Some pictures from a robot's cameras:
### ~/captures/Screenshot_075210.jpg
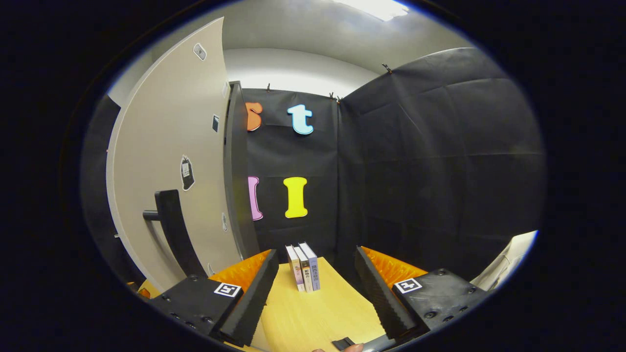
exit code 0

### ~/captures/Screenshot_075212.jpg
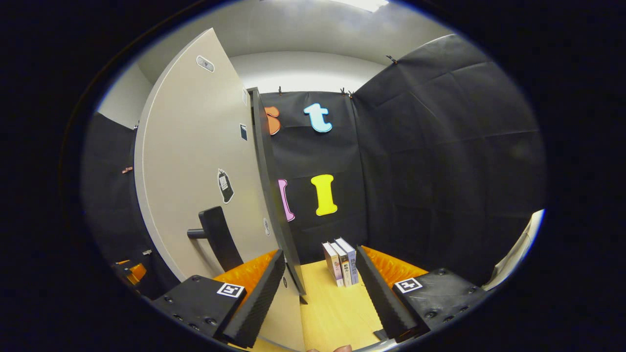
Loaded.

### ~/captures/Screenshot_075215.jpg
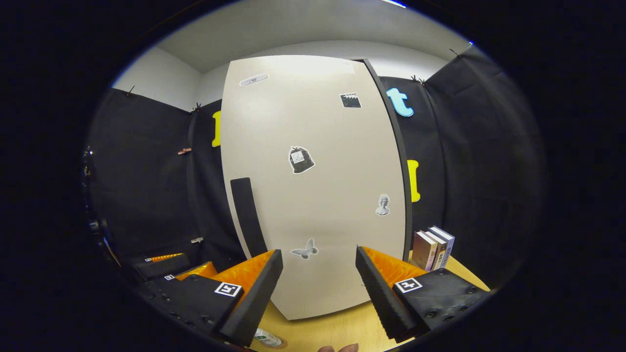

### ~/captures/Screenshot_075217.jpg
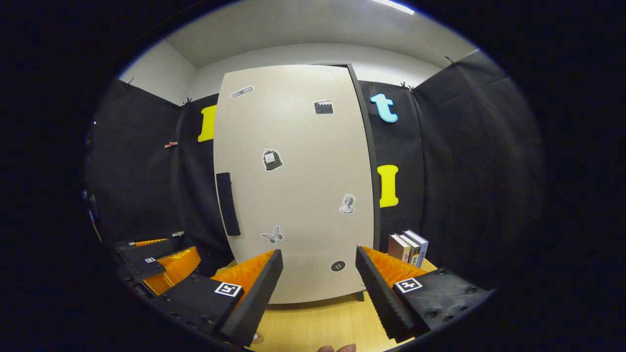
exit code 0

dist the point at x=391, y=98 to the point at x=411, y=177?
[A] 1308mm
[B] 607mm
[B]
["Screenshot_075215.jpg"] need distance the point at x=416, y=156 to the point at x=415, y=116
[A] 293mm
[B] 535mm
[A]
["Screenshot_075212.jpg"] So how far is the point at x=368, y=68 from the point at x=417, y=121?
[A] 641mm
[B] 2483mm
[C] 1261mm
[C]
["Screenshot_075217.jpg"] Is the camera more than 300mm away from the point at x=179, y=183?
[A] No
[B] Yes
[B]
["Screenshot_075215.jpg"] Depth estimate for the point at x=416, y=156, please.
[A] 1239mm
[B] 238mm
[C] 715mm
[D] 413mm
[C]
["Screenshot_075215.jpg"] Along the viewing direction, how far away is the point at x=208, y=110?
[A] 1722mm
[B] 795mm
[B]
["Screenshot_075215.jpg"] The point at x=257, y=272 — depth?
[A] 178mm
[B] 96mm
[B]
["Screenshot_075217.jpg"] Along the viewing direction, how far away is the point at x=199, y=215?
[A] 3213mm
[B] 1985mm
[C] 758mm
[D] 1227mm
[C]
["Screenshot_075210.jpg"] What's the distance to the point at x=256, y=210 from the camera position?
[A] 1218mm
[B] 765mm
[B]
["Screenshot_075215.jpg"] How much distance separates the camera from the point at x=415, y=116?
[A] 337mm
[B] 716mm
[B]
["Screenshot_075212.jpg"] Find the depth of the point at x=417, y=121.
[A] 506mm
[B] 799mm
[A]
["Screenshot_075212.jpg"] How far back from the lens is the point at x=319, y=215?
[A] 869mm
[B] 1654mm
[A]
